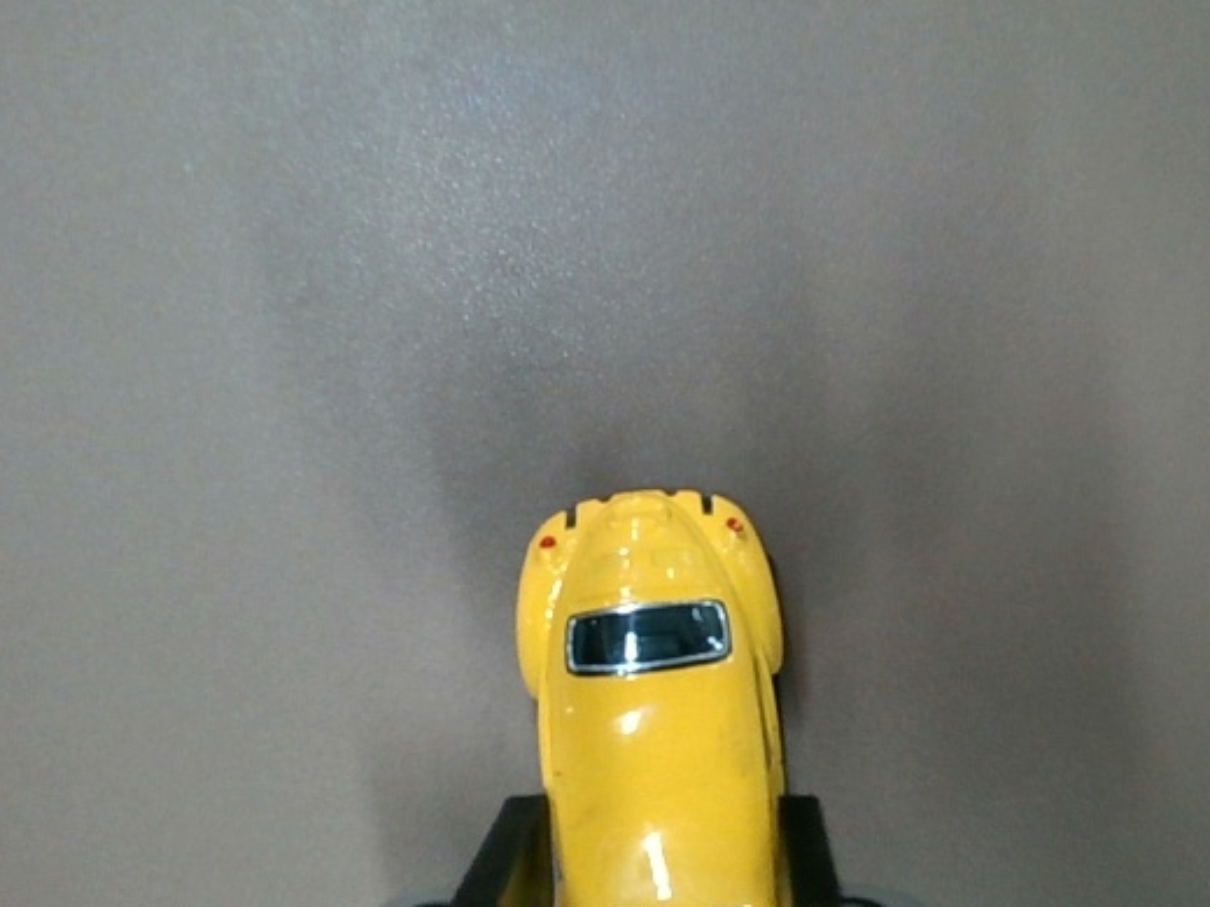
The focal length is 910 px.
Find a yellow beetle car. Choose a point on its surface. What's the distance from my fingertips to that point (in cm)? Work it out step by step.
Where the fingertips would meet: at (661, 838), depth ≈ 16.4 cm
Yellow beetle car: at (651, 623), depth ≈ 14.3 cm
Ahead = object depth − fingertip depth = 14.3 − 16.4 = -2.1 cm
Right of the fingertips ≈ 0.0 cm
Down from the fingertips ≈ -4.2 cm
Distance = √(ahead² + right² + down²) = √((-2.1)² + 0.0² + (-4.2)²) = 4.7 cm
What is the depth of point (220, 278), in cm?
16.3
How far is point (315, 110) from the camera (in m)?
0.160
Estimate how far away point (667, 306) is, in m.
0.169
